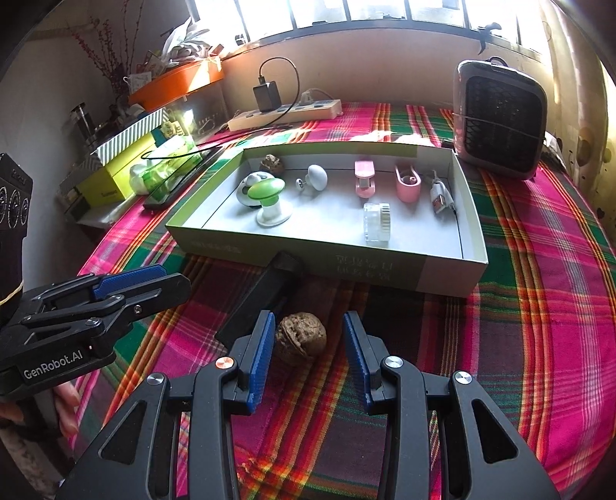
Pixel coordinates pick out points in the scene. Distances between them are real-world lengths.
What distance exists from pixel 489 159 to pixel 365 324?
235 millimetres

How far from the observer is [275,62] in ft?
1.487

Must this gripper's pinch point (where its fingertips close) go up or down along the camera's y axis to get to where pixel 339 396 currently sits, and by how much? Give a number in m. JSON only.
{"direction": "down", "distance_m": 0.036}

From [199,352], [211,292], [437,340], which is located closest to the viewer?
[437,340]

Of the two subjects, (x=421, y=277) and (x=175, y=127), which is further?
(x=175, y=127)

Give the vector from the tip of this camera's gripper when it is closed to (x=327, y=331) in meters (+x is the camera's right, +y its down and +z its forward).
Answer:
(0.012, 0.007, 0.006)

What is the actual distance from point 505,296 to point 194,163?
0.483 meters

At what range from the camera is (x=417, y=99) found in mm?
411

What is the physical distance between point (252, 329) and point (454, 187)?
201 mm

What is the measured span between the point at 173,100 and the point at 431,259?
615mm

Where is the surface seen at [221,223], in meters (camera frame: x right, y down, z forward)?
(-0.083, -0.034, 0.223)

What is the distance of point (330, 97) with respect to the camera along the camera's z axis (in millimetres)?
458

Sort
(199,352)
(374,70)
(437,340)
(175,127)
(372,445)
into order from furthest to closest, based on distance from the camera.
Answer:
(175,127), (374,70), (199,352), (437,340), (372,445)

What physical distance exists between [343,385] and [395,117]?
0.431m

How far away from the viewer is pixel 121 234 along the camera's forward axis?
0.281 metres

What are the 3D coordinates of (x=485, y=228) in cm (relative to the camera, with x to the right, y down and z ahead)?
(15.1, -2.5, 15.7)

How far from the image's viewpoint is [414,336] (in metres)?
0.120

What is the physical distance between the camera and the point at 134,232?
27.1cm

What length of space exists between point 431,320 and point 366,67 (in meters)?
0.556

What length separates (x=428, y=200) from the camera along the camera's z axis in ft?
0.617

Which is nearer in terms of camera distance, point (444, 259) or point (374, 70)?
point (444, 259)

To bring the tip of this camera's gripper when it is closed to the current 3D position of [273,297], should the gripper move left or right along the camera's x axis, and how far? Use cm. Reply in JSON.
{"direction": "left", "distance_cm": 2.0}

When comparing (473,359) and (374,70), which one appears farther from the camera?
(374,70)

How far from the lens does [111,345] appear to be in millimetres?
69

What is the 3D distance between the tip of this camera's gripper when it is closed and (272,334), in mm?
26

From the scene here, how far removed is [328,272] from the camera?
14.8cm

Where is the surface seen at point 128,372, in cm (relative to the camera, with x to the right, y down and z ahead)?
(-14.3, 9.3, 13.4)
